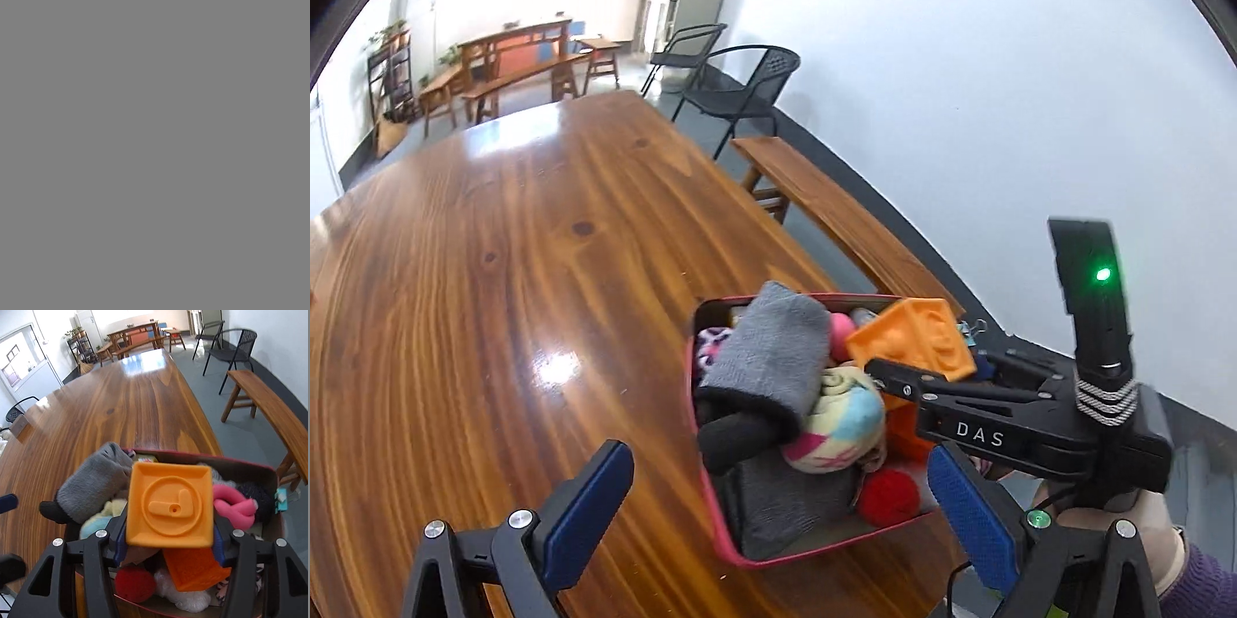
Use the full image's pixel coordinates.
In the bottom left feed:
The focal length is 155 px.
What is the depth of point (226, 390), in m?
1.537
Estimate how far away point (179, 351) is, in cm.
246.8
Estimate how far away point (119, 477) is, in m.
0.139
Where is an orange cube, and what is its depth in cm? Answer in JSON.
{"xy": [169, 504], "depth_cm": 8.6}
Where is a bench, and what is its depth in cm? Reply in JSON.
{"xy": [285, 423], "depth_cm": 63.3}
